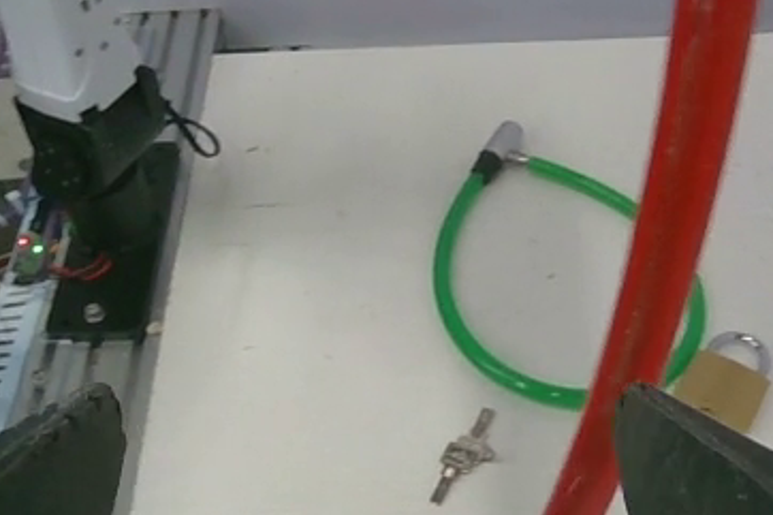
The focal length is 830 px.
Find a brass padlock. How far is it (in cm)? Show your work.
Location: (720, 387)
Edges: (696, 357), (763, 394)
Size in pixels = √((763 − 696)² + (394 − 357)²) = 77 px
Physical size ≈ 4.5 cm
Depth = focal length × physical size / size in pixels = 830 × 4.5 / 77 = 48.5 cm
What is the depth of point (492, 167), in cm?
64.4
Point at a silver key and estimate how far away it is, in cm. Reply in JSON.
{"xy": [468, 451], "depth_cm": 49.8}
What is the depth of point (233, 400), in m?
0.532
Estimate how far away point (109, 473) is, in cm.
14.0
